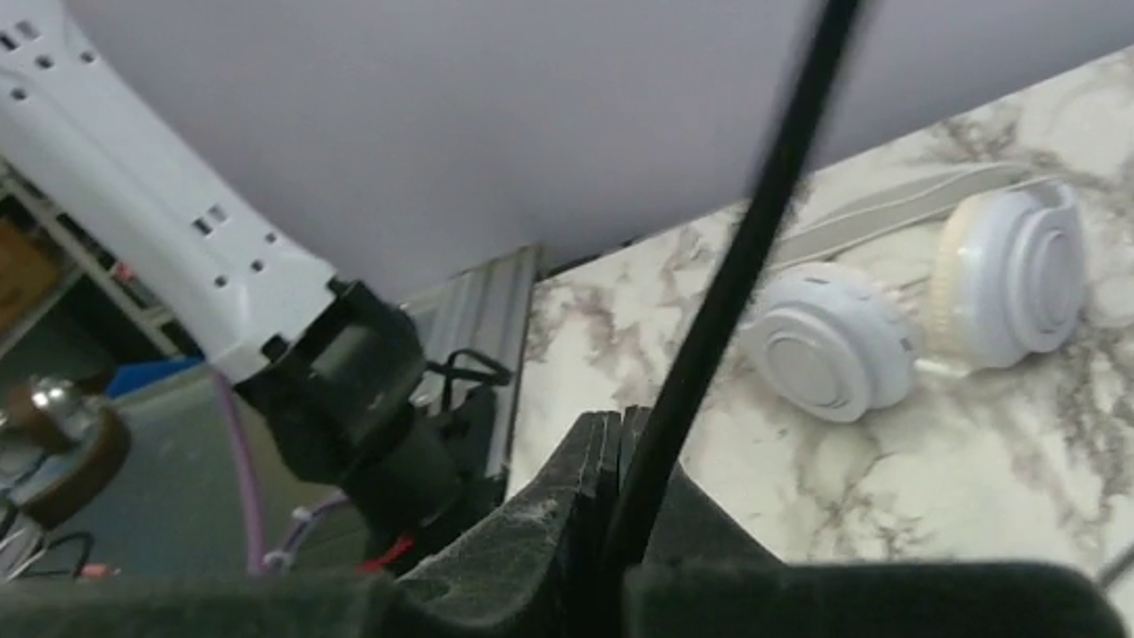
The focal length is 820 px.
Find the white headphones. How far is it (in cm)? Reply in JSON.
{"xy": [826, 334], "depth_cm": 37.5}
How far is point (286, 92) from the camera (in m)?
0.64
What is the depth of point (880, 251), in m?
0.52
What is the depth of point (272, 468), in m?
0.62
